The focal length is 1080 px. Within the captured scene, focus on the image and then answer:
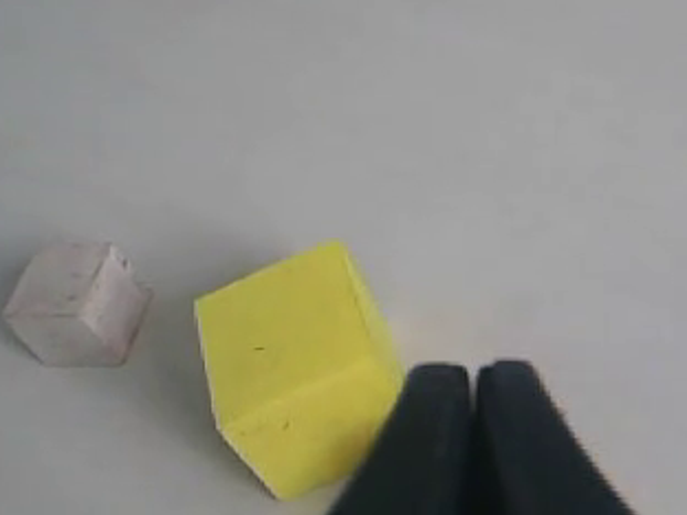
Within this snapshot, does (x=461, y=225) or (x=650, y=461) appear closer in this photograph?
(x=650, y=461)

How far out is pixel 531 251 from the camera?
1.532 feet

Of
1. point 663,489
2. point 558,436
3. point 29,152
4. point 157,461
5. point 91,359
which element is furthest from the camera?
point 29,152

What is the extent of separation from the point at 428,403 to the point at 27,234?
1.688 feet

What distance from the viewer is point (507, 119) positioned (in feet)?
1.71

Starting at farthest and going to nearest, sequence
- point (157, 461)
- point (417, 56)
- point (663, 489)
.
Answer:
point (417, 56)
point (157, 461)
point (663, 489)

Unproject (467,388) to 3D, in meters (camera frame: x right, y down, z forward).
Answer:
(0.013, 0.013, 0.110)

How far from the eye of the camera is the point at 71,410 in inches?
19.86

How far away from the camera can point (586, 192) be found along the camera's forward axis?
0.48 m

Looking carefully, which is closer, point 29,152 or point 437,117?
point 437,117

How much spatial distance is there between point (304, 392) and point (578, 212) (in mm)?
158

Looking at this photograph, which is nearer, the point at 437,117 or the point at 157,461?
the point at 157,461

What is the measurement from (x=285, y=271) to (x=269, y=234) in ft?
0.36

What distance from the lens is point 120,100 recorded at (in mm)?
637

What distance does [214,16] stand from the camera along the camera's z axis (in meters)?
0.66

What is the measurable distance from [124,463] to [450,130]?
0.21 metres

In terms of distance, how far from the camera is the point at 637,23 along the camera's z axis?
0.53 meters

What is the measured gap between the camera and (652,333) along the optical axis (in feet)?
1.38

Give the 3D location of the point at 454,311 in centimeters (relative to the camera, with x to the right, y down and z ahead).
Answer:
(4.7, 2.3, 46.2)

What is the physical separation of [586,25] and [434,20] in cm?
8.8

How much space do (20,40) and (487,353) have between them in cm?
41.6

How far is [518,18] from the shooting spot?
22.20 inches

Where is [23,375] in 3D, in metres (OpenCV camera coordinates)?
(-0.145, 0.052, 0.528)
